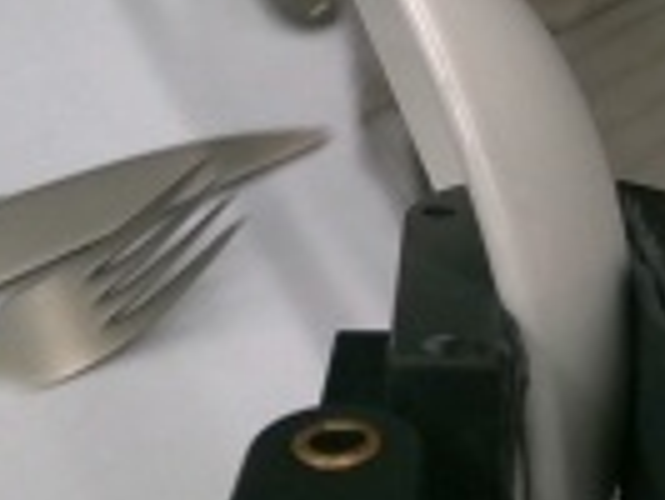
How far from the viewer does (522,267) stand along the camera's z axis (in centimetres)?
8.5

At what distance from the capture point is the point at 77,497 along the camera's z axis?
221 millimetres

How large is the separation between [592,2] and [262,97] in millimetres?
82

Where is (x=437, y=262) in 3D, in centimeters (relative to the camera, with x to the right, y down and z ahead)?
(0.9, 0.1, 8.7)

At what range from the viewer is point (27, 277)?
0.238 metres

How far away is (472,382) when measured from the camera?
0.233 ft

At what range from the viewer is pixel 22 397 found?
231 millimetres

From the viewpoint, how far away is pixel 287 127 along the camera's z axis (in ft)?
0.824

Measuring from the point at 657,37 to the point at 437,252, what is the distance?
0.184m

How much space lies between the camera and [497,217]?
0.085 metres

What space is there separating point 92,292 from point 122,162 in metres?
0.032

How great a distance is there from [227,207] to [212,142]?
16 millimetres

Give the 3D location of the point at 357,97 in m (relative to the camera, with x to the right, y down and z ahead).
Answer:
(0.006, -0.036, 0.252)

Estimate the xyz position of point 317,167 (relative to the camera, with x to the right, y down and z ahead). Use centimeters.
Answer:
(-0.3, -1.9, 24.6)

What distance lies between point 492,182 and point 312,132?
0.165 meters

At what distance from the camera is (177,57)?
262mm

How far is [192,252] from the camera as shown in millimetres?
240
